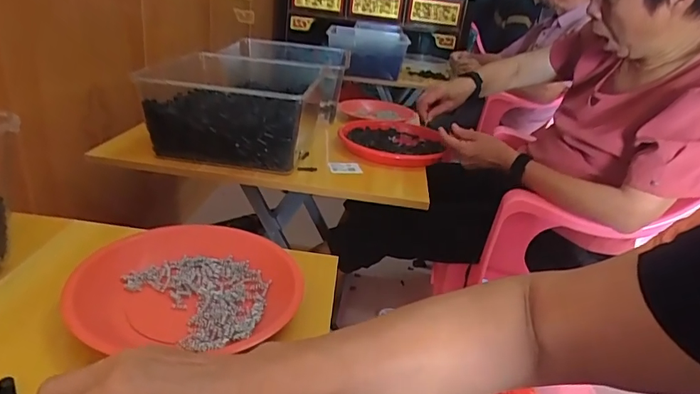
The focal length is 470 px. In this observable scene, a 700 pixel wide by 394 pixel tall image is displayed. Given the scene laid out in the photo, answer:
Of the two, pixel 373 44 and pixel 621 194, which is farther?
pixel 373 44

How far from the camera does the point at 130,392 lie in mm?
253

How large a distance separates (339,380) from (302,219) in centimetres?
102.9

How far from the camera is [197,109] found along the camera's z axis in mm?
851

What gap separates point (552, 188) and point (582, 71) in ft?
0.930

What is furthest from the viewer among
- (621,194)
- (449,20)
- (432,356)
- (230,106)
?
(449,20)

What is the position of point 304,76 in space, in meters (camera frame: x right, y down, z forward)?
(-0.104, -0.279, 1.076)

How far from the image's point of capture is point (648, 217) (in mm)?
750

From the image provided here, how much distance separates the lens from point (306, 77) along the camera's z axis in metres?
1.078

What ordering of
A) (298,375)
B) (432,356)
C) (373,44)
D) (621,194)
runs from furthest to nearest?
(373,44) → (621,194) → (432,356) → (298,375)

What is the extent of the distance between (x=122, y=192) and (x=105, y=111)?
0.414 m

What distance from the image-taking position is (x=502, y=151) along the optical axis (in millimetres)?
873

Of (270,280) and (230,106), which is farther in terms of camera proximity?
(230,106)

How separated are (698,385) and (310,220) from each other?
3.590 ft

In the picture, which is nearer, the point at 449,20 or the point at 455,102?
the point at 455,102

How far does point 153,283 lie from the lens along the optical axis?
1.448 feet

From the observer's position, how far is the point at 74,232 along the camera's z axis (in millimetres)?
505

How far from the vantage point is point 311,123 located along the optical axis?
1.047 metres

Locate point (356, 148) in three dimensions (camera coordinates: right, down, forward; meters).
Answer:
(0.012, -0.094, 0.906)

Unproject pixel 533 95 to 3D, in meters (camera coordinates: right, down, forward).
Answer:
(0.604, -0.333, 1.528)

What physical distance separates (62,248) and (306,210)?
0.806 metres

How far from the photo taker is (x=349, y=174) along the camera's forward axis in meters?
0.872

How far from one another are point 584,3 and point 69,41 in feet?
5.209
